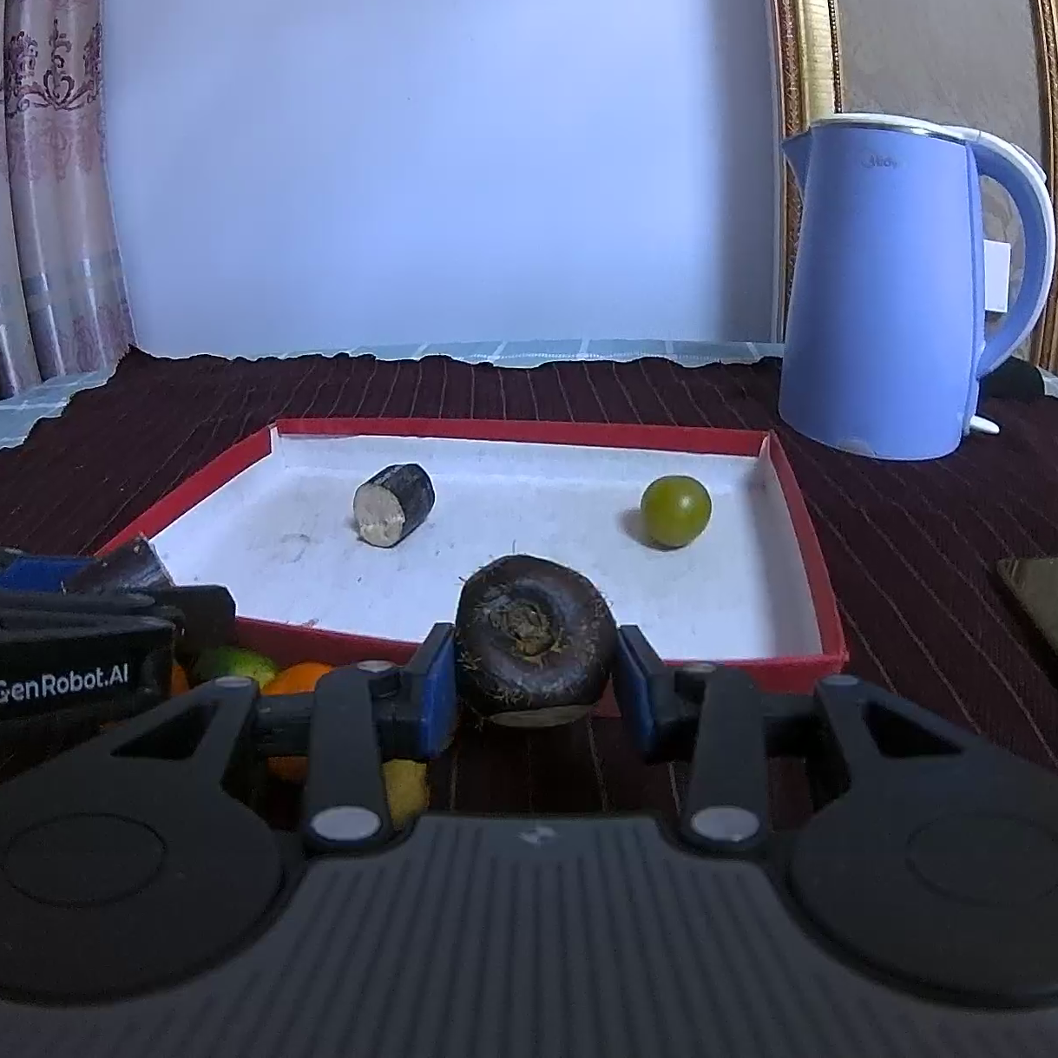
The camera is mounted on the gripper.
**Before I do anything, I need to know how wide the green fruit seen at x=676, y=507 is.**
1.3 inches.

